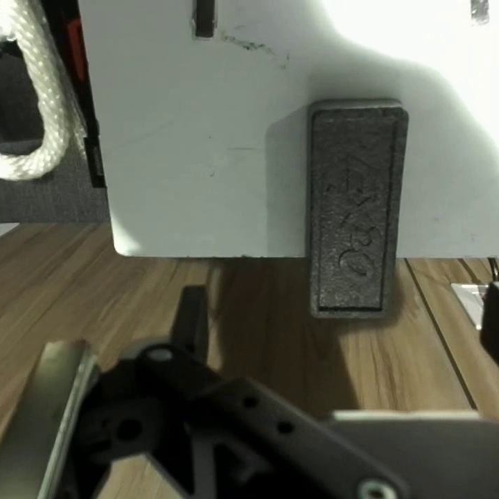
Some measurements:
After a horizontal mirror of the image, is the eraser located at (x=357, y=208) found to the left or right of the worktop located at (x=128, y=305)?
left
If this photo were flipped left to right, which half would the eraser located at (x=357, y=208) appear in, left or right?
left
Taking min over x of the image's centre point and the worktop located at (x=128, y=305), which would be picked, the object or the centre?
the object
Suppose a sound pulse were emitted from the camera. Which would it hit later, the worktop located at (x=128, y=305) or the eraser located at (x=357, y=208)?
the worktop
